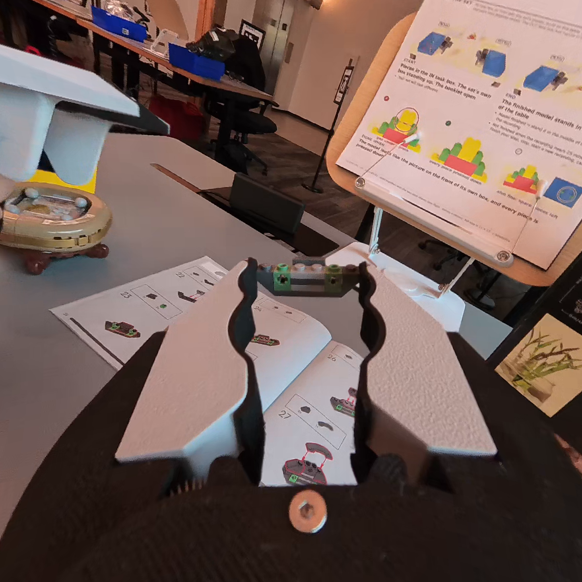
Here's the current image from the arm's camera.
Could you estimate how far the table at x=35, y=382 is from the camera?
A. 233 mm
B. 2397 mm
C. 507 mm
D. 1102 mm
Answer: A. 233 mm
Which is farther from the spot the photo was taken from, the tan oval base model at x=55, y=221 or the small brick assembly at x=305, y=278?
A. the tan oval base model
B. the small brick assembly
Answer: A. the tan oval base model
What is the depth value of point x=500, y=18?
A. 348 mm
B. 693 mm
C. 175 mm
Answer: A. 348 mm
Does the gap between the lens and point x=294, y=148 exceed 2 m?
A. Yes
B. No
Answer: A. Yes
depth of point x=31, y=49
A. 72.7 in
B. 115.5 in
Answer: B. 115.5 in
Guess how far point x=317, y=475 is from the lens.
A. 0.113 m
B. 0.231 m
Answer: B. 0.231 m
